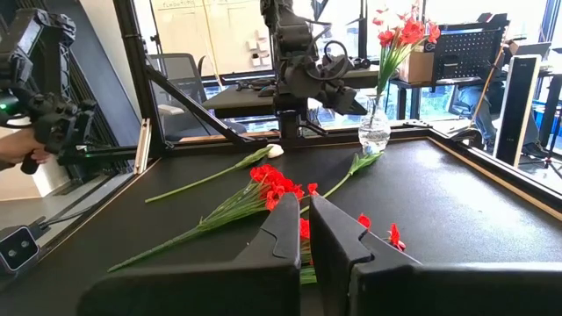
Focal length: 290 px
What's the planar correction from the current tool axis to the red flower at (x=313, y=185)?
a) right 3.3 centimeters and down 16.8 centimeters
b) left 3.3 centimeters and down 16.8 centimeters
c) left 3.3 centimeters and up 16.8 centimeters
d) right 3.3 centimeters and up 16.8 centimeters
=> a) right 3.3 centimeters and down 16.8 centimeters
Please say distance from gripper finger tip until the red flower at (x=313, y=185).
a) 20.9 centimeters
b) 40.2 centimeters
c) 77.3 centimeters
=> b) 40.2 centimeters
